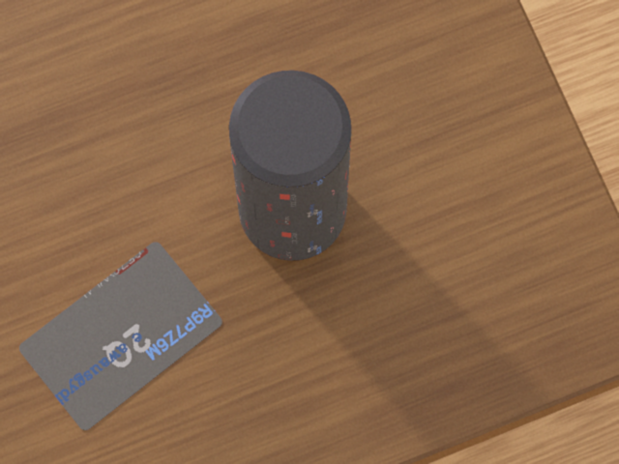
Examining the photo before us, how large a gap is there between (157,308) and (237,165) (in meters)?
0.13

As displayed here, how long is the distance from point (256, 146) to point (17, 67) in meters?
0.20

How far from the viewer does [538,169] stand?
3.294ft

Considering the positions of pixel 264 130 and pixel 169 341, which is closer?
pixel 264 130

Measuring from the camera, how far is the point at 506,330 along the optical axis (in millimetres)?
982

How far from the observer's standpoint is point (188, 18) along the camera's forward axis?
3.365ft

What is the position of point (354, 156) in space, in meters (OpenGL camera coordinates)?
(0.022, 0.038, -1.006)

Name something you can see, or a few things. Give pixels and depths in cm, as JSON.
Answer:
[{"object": "can", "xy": [291, 163], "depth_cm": 86.5}]

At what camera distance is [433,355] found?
97.9cm

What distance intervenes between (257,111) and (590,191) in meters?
0.21

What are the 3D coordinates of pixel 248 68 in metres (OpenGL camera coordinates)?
(-0.031, 0.083, -1.018)

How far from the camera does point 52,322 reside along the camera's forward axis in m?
0.98

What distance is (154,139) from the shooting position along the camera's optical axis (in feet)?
3.31

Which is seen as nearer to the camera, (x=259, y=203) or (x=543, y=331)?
(x=259, y=203)

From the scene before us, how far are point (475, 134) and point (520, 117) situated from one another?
0.97 inches

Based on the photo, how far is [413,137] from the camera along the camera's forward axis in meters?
1.01

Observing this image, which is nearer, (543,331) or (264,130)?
(264,130)

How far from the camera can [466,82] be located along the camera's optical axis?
3.334ft
